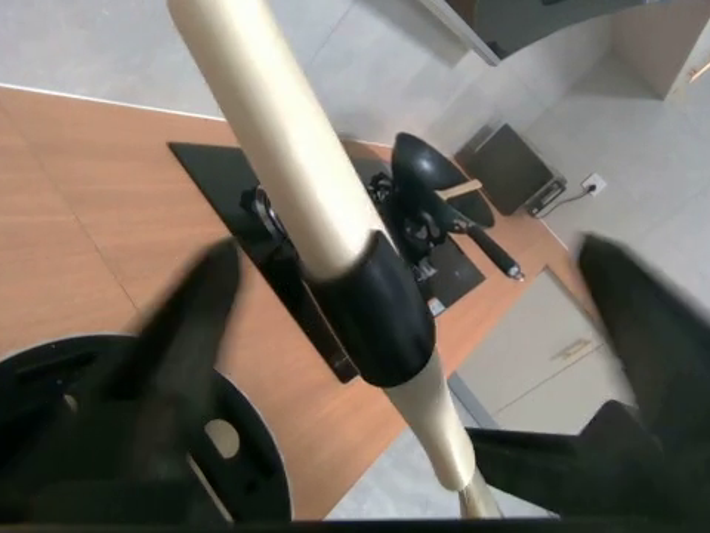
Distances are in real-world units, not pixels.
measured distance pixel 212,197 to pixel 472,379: 159.9 cm.
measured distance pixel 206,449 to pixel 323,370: 41.2 cm.
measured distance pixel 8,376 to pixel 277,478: 12.0 cm.
